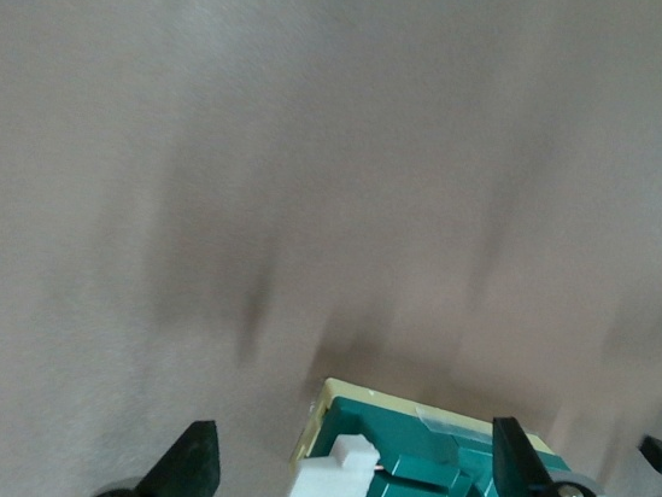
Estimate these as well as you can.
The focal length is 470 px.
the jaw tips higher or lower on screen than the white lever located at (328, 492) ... Higher.
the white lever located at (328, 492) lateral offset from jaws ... Left by 0.8 cm.
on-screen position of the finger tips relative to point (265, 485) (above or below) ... Above.
